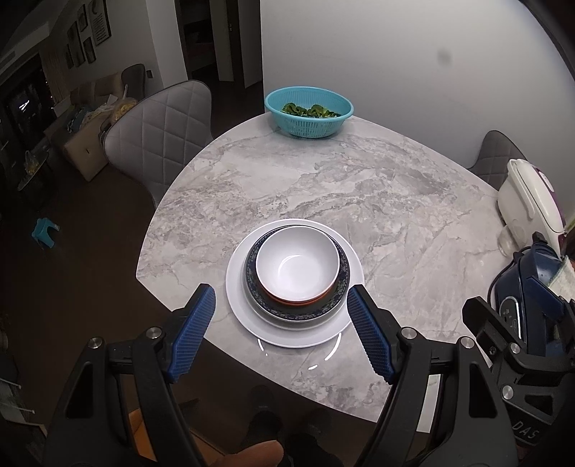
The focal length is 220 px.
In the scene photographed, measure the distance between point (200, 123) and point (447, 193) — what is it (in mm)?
880

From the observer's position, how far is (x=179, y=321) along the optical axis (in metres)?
0.08

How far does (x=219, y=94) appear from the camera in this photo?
2415 millimetres

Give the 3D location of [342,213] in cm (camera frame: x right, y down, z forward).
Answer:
(12.4, -3.5, 44.1)

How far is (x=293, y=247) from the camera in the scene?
32.4cm

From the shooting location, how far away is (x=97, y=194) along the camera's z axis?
5.139 feet

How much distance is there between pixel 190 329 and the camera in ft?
0.27

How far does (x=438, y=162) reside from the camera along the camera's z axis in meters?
0.56

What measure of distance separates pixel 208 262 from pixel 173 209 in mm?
165

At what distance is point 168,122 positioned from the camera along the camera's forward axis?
651 mm

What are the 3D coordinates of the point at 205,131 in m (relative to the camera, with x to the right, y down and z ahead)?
(-0.304, -0.395, 0.786)

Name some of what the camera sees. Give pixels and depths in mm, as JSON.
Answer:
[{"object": "grey quilted chair", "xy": [162, 137], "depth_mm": 651}, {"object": "white bowl", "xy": [297, 265], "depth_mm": 320}, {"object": "dark patterned plate", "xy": [331, 305], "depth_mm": 280}, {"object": "large white plate", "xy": [252, 323], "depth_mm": 304}, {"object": "grey marble table", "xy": [359, 187], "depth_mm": 483}]

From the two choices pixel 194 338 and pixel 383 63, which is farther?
pixel 383 63

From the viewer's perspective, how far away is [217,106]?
2193 millimetres

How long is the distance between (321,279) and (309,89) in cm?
62.6

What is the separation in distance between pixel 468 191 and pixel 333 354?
2.048ft

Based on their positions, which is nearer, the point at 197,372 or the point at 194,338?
the point at 194,338

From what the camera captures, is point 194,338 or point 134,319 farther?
point 134,319
